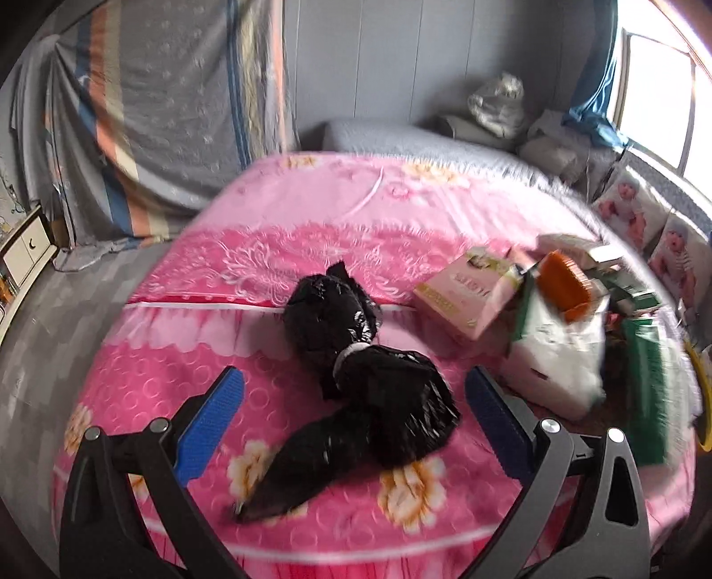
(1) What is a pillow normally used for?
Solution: It supports the head while someone rests or sleeps.
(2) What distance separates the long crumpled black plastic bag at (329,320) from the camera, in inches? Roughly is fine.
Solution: 7
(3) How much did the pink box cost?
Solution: Can't tell from the photo
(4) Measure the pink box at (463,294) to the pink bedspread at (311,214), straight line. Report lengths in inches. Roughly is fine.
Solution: 8
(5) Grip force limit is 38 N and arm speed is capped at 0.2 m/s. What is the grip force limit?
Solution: 38 N
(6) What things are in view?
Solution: Black plastic bag, pink box, packages, pillows, bedspread, curtains, window
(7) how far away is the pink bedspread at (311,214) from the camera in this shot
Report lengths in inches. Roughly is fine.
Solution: 13
